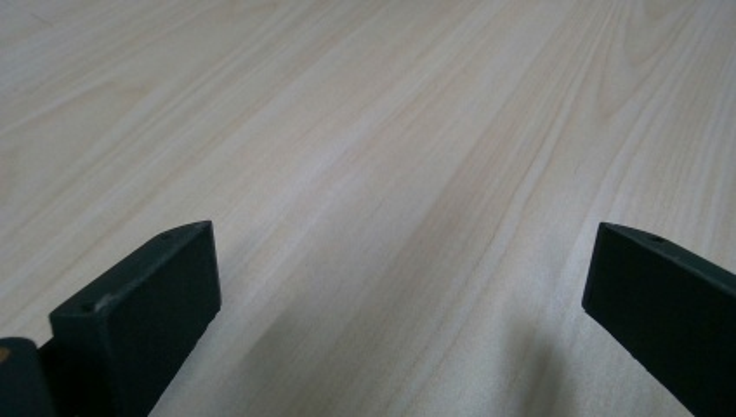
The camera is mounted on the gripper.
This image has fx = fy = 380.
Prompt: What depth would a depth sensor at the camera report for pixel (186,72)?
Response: 17.0 cm

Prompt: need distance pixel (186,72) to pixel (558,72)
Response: 16.6 cm

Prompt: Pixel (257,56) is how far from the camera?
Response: 17.5 cm

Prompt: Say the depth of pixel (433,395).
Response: 9.9 cm

